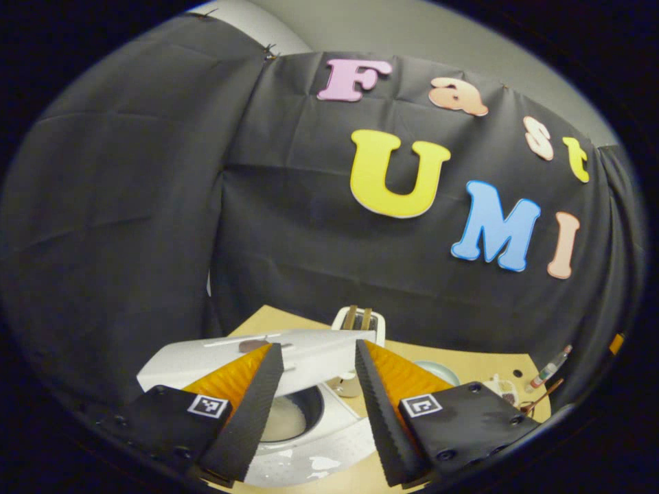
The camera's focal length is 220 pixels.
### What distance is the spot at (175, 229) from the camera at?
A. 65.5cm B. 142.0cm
A

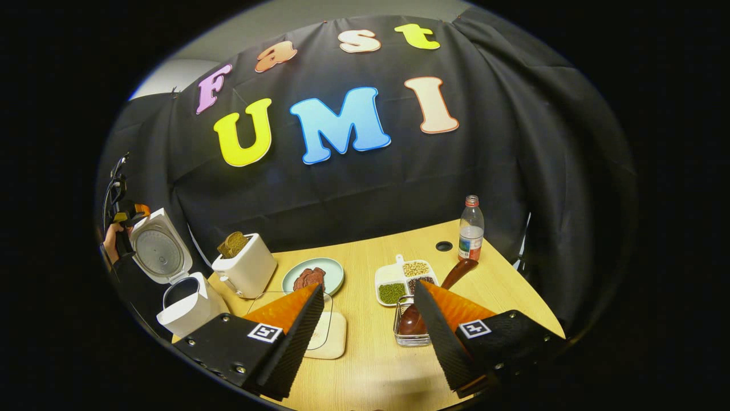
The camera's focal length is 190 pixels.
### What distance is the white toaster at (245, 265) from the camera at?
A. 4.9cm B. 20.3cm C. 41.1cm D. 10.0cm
C

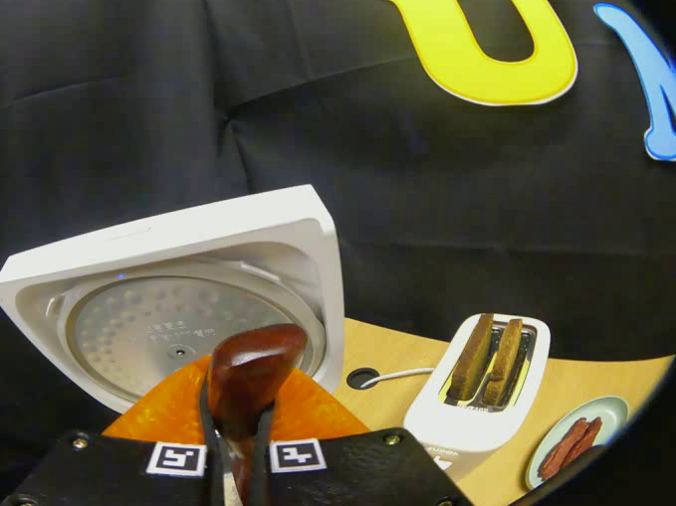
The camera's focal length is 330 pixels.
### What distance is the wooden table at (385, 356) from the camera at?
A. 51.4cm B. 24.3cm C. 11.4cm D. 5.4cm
A

